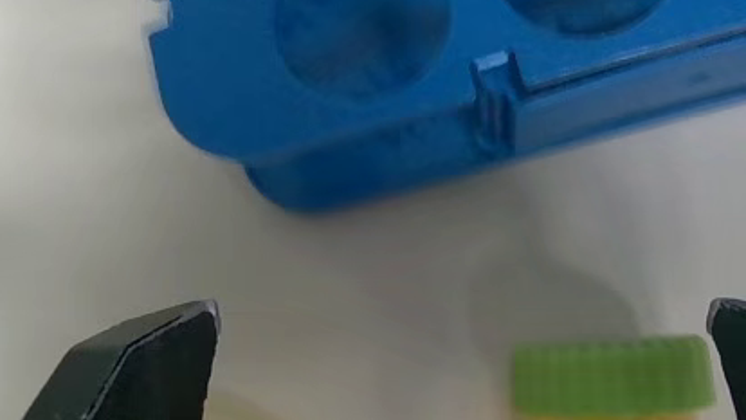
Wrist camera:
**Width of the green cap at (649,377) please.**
Roughly 1.2 cm.

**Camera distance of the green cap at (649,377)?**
11.3 cm.

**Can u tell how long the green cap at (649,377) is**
It measures roughly 3.1 cm.

